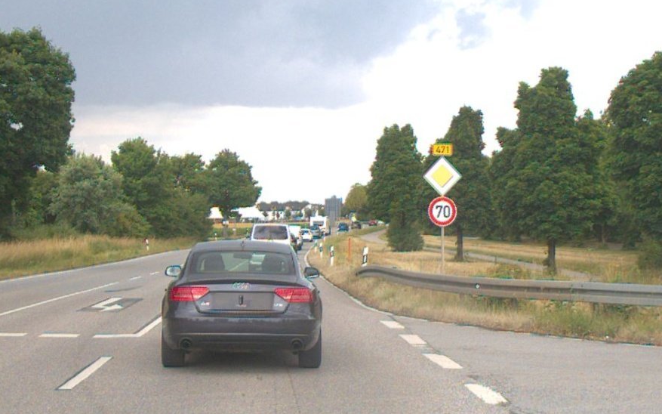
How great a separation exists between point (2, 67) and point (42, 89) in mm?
2007

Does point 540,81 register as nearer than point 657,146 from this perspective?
No

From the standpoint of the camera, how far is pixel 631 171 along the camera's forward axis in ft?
156

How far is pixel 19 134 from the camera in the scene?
50.6 m

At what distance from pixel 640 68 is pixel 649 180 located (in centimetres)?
447

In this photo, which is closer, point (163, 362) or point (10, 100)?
point (163, 362)

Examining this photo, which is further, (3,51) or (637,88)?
(3,51)

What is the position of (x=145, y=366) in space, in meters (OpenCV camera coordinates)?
(-2.12, 1.72, 13.78)

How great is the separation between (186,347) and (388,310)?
38.1ft

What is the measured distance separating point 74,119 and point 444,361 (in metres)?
42.5

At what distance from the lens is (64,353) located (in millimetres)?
15114

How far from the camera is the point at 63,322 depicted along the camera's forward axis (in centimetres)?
2034

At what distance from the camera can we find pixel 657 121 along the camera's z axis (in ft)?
149

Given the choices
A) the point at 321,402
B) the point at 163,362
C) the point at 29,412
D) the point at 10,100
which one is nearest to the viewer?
the point at 29,412

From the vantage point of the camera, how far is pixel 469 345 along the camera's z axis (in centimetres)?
1677

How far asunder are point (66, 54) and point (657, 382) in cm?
4308

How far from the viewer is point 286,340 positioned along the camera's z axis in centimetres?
1274

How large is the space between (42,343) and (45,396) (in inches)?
218

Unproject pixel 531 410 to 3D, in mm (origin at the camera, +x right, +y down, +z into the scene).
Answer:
(1754, 1703, 10744)

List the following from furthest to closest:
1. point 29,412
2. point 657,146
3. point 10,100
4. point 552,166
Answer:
1. point 552,166
2. point 10,100
3. point 657,146
4. point 29,412

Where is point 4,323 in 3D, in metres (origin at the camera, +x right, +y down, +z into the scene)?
(-5.40, 1.84, 19.98)

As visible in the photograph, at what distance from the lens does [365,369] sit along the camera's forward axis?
13.7 metres

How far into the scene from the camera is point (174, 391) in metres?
11.6
